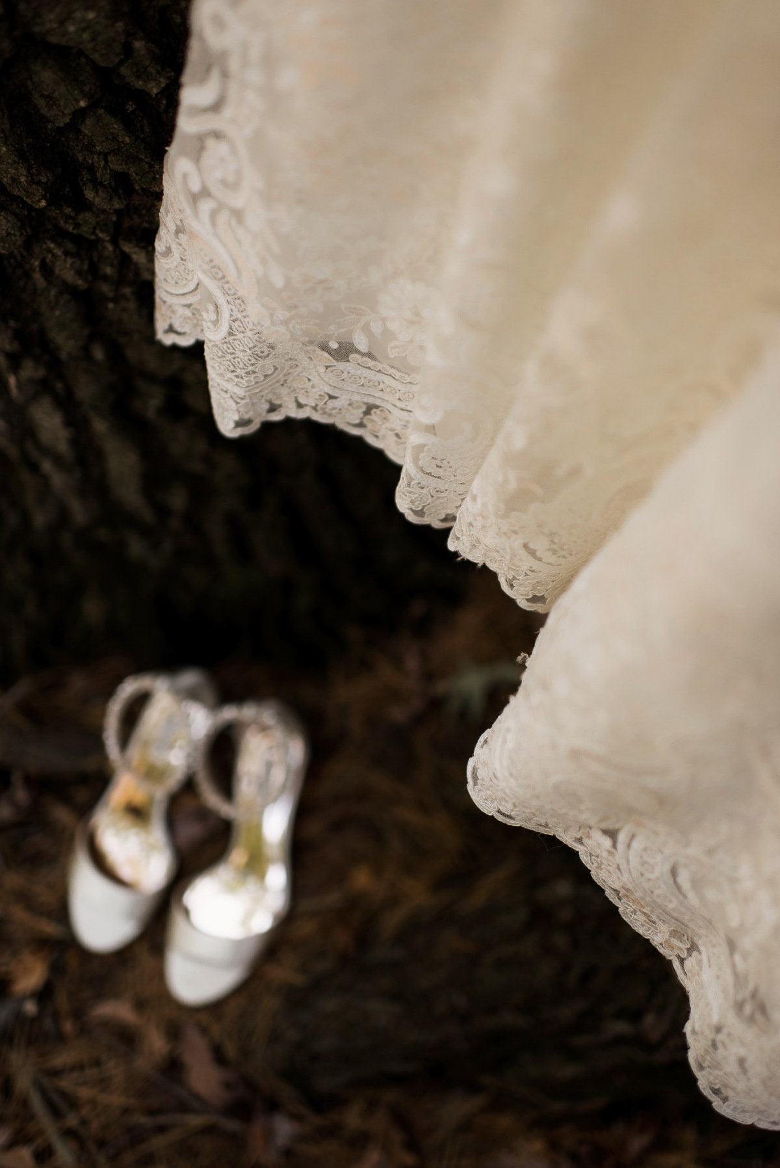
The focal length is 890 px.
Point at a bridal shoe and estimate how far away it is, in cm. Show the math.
Position in the image: (249, 858)
Opposite edges: (202, 1005), (277, 703)
Size in the image = √((277 − 202)² + (1005 − 703)²) = 311 px
Actual size ≈ 22.6 cm
Distance = focal length × actual size / size in the image = 890 × 22.6 / 311 = 64.7 cm
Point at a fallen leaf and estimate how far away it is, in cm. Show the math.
Position in the image: (207, 1070)
Opposite edges: (181, 1029), (229, 1105)
Size in the image = √((229 − 181)² + (1105 − 1029)²) = 90 px
Actual size ≈ 6.2 cm
Distance = focal length × actual size / size in the image = 890 × 6.2 / 90 = 61.3 cm
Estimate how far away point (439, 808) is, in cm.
67.9
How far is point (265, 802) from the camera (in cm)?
66.3
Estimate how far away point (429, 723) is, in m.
0.712
